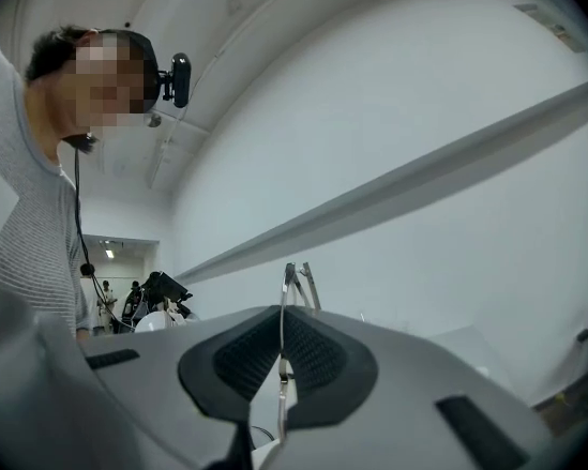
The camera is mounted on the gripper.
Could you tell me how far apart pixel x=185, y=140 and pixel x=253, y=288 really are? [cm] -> 225.9 centimeters
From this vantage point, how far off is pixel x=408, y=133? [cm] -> 56.4 centimeters
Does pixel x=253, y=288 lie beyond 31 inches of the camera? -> yep
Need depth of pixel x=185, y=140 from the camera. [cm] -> 182.4 centimeters
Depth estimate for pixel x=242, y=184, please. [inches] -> 49.7 inches
